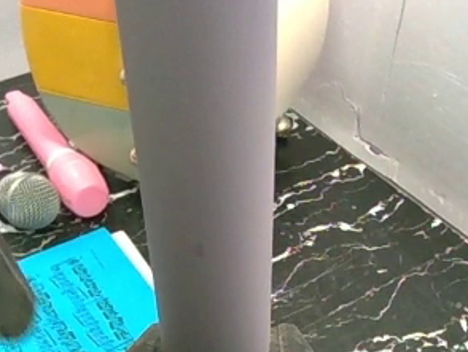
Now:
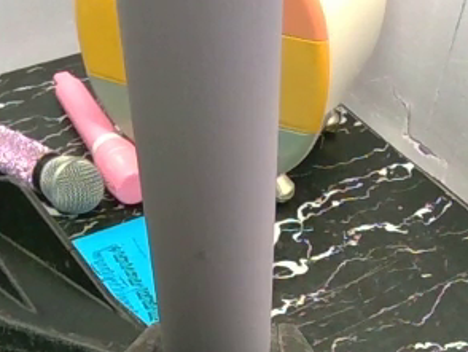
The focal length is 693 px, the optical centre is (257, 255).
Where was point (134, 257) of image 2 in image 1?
[93, 269]
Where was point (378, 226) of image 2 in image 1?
[333, 226]
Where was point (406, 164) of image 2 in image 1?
[358, 165]
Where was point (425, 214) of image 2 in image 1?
[379, 212]
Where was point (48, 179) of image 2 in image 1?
[3, 196]
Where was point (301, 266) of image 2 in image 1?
hidden
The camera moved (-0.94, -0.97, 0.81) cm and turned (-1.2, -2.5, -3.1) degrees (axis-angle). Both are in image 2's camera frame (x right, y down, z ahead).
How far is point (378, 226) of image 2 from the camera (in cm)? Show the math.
Same point in image 1: (333, 226)
Lens distortion: small
Corrected for the turn = (333, 226) rotated by (1.2, 2.5, 3.1) degrees = (366, 216)
Parallax in x = 366 - 378 = -12 px
Pixels from centre = 366 - 257 = 109 px
Depth = (focal length · move right - pixels from centre · move ahead) / parallax = (693 · (-0.94) - 109 · 0.81) / (-12) = (-651.42 - 88.29) / (-12) = -739.71 / (-12) = 61.6 cm
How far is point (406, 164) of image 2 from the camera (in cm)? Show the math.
Same point in image 1: (358, 165)
Lens distortion: small
Corrected for the turn = (358, 165) rotated by (1.2, 2.5, 3.1) degrees = (395, 156)
Parallax in x = 395 - 406 = -11 px
Pixels from centre = 395 - 257 = 138 px
Depth = (focal length · move right - pixels from centre · move ahead) / parallax = (693 · (-0.94) - 138 · 0.81) / (-11) = (-651.42 - 111.78) / (-11) = -763.2 / (-11) = 69.4 cm
